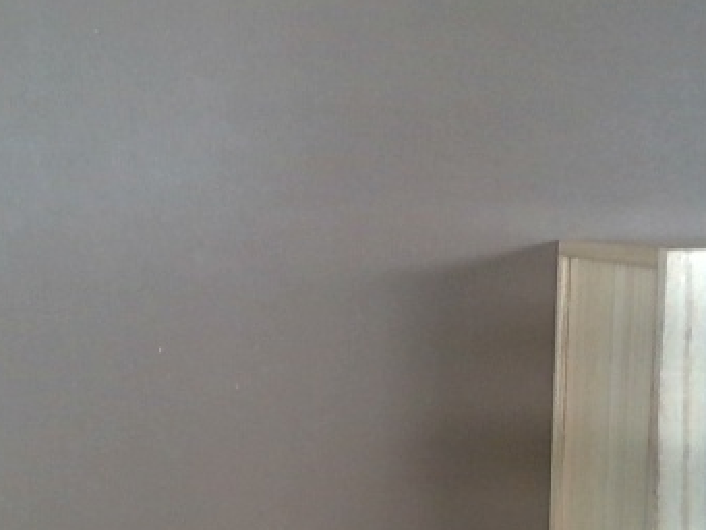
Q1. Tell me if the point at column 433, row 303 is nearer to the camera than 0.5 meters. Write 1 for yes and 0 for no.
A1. 0

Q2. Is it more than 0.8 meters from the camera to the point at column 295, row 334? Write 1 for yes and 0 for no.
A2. 0

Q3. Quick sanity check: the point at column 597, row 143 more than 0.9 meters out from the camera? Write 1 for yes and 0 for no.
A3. 0

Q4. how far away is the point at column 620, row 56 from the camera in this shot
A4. about 0.618 meters

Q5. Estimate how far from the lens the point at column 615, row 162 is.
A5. about 0.621 meters

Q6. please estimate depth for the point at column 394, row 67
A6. about 0.618 meters

